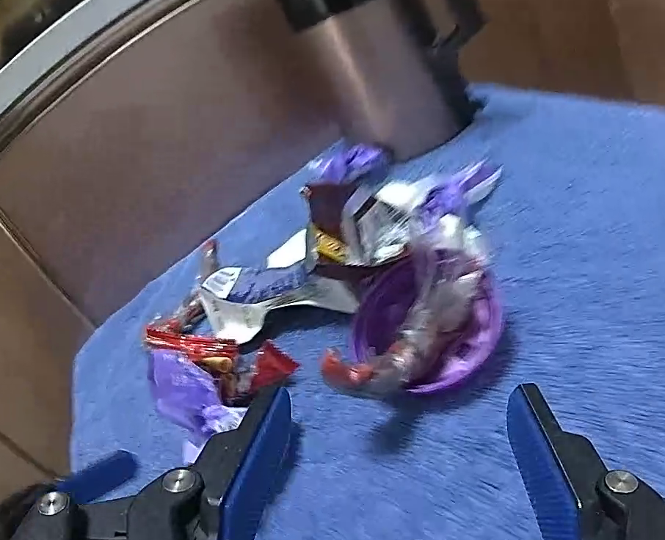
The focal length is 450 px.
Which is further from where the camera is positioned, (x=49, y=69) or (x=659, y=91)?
(x=659, y=91)

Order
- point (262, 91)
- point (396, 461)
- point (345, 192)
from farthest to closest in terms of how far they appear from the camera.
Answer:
1. point (262, 91)
2. point (345, 192)
3. point (396, 461)

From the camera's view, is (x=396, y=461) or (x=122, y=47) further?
(x=122, y=47)

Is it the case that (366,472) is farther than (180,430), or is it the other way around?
(180,430)

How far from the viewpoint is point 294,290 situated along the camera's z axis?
0.303 meters

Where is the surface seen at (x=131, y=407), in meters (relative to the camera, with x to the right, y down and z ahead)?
(-0.173, 0.114, 0.346)

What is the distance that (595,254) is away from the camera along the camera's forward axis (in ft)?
0.736

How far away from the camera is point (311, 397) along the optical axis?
0.256 metres

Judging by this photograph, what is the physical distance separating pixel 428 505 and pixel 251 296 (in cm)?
19.6

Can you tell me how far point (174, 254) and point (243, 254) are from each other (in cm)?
17.0

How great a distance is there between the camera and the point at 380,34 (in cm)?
37.6

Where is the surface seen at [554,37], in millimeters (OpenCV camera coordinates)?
(417, -461, 722)

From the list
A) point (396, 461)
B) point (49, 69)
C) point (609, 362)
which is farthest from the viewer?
point (49, 69)

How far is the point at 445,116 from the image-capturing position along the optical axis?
1.394 feet

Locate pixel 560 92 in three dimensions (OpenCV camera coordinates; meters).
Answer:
(0.447, -0.364, 0.778)

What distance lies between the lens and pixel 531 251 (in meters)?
0.254

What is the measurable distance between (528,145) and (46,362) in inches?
24.90

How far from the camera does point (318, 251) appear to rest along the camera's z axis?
250 millimetres

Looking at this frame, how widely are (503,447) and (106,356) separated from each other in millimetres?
412

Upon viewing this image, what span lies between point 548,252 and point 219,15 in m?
0.470

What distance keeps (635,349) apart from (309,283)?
0.198 metres

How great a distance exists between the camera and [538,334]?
20.8 cm

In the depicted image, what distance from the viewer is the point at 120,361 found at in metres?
0.416
